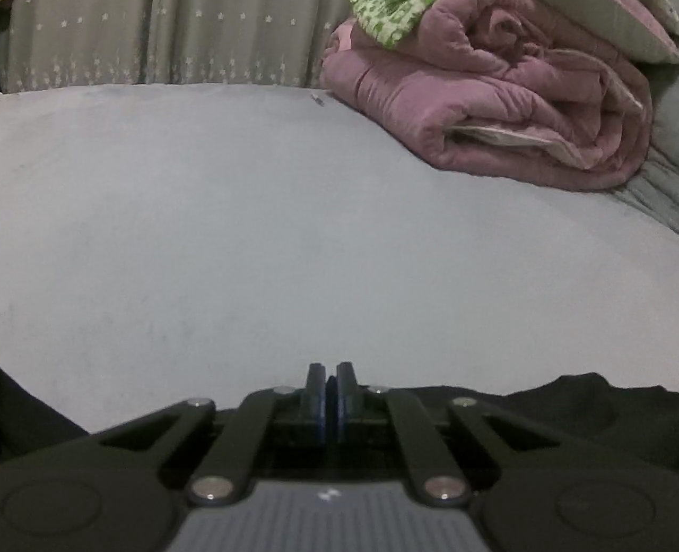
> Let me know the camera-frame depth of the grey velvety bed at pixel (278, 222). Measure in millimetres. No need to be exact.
~274mm.
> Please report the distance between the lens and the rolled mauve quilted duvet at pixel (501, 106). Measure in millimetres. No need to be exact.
~468mm.
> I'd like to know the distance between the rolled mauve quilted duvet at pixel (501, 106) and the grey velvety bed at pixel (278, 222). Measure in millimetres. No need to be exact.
~377mm.
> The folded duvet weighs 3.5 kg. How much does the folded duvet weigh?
The folded duvet weighs 3.5 kg.
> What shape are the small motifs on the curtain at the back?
Small stars
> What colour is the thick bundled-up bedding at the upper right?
The bundled bedding is a dusty pink or mauve.
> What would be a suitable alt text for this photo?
A black robot gripper faces a pale bed with a rolled pink duvet at the upper right and a patterned curtain behind.
